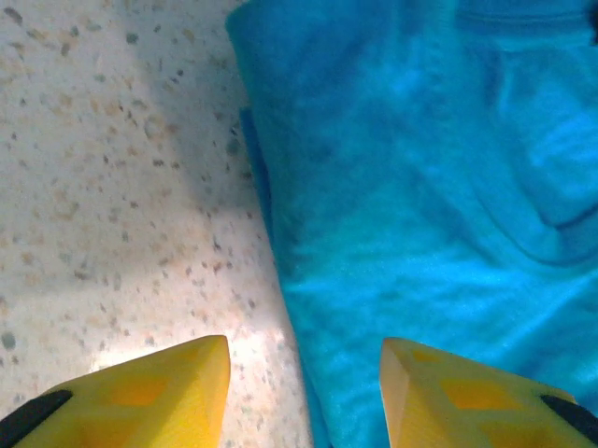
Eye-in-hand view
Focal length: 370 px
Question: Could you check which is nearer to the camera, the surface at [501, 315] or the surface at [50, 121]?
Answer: the surface at [50, 121]

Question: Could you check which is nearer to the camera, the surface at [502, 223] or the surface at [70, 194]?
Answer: the surface at [70, 194]

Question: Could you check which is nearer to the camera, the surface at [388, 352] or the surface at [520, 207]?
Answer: the surface at [388, 352]

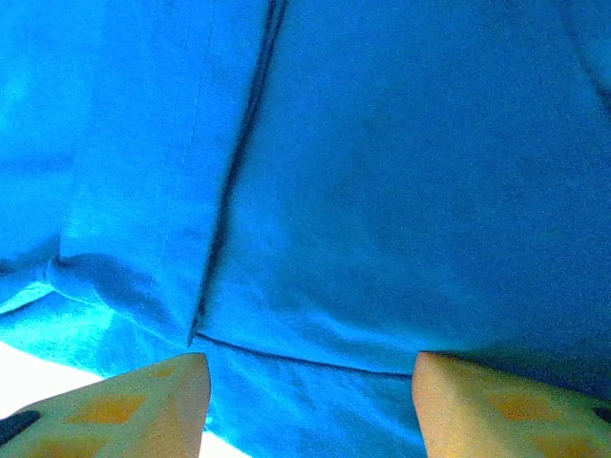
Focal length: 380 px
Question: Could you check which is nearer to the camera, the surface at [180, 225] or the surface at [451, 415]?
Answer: the surface at [451, 415]

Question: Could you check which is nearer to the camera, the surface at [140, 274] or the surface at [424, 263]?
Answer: the surface at [424, 263]

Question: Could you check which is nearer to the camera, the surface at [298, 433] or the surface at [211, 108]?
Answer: the surface at [211, 108]

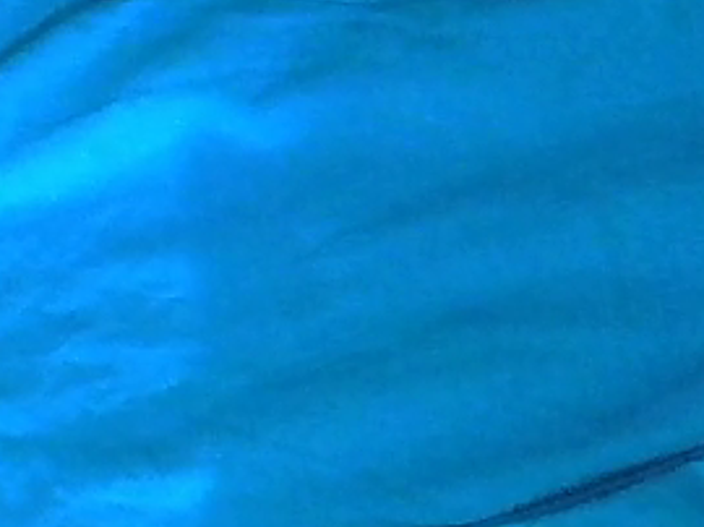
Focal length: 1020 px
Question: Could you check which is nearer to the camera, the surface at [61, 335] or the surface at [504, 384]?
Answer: the surface at [504, 384]

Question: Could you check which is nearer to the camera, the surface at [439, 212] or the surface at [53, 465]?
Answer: the surface at [439, 212]

